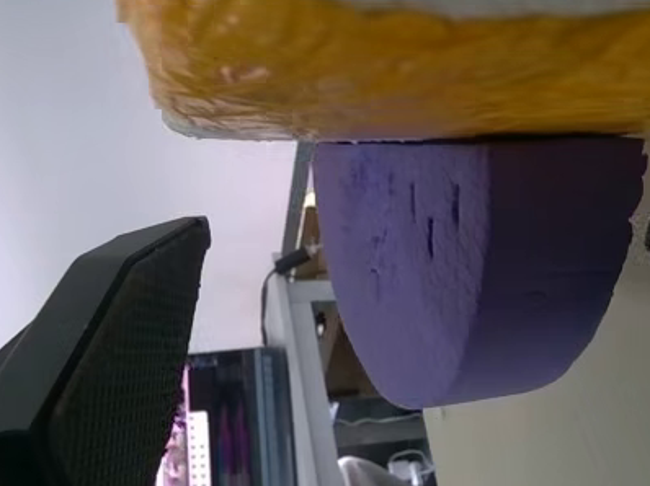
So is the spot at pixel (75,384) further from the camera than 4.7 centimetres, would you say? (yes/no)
Yes.
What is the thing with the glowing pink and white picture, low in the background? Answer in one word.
Screen
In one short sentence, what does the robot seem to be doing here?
It seems to be moving its gripper near a purple block and a yellow-orange object, perhaps to grasp one of them.
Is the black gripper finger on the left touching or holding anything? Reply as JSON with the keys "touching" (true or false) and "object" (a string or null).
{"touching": false, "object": null}
